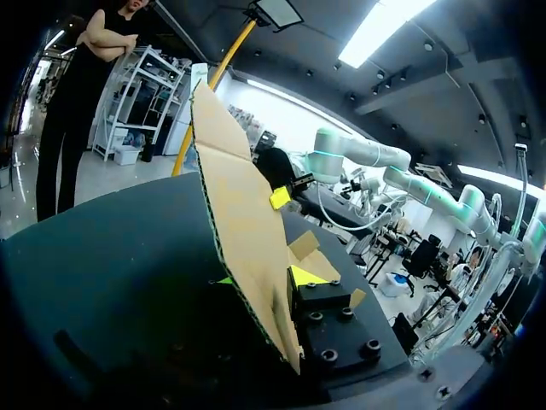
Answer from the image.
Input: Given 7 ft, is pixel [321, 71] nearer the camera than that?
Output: no
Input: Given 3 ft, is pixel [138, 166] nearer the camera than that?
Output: no
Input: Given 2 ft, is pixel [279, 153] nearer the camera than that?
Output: yes
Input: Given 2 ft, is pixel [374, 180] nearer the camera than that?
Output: no
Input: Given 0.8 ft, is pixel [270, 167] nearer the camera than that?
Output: no
